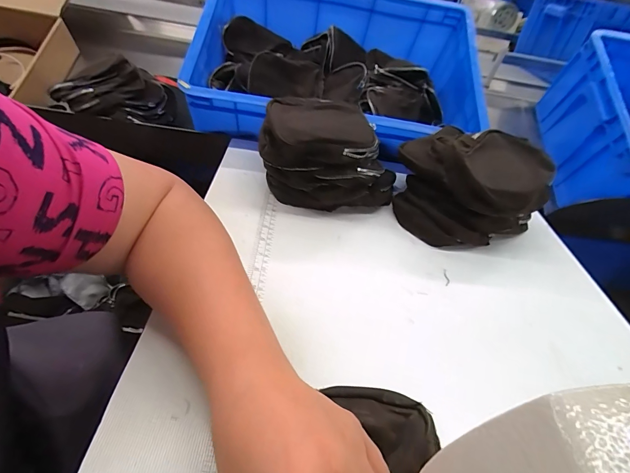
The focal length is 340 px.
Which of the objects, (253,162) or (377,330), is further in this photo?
(253,162)

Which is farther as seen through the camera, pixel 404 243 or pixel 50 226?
pixel 404 243

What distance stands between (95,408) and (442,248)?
17.04 inches

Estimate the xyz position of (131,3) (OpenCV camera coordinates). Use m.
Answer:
(-0.488, -0.621, 0.910)

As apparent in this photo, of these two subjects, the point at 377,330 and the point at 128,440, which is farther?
the point at 377,330

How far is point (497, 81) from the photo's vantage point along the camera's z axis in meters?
0.962

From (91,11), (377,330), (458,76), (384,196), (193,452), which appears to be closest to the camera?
(193,452)

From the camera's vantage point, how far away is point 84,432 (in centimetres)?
31.6

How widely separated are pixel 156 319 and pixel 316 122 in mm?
300

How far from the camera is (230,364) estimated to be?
0.215 m

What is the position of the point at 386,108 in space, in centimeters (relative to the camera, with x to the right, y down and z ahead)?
(13.7, -24.4, 65.1)

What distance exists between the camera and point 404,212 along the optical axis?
487 millimetres

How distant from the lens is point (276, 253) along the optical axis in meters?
0.405

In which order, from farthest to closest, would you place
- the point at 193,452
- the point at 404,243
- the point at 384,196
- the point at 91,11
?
the point at 91,11 → the point at 384,196 → the point at 404,243 → the point at 193,452

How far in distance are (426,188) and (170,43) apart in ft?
2.608

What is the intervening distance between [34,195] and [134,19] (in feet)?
3.062

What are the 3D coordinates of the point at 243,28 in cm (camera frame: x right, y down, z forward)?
(-15.0, -43.8, 71.8)

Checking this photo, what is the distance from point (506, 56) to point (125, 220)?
1029 millimetres

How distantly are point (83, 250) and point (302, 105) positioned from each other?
0.331 m

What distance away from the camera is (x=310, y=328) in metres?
0.361

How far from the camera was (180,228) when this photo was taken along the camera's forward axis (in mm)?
295

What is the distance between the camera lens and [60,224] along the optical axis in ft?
0.768

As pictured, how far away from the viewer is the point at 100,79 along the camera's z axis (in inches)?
23.86
